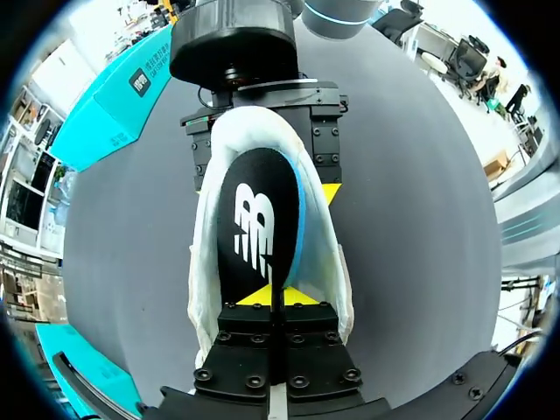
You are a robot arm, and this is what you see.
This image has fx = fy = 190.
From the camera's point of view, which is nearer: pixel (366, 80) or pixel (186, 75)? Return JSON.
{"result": "pixel (186, 75)"}
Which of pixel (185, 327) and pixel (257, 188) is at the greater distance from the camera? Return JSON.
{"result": "pixel (185, 327)"}
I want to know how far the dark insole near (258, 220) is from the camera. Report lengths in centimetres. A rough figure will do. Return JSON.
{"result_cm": 11}
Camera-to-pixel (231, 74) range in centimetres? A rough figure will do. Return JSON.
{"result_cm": 9}
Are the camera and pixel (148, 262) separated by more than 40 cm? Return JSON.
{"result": false}
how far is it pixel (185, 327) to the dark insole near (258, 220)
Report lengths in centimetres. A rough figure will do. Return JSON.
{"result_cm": 17}
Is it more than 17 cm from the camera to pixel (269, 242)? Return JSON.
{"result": false}
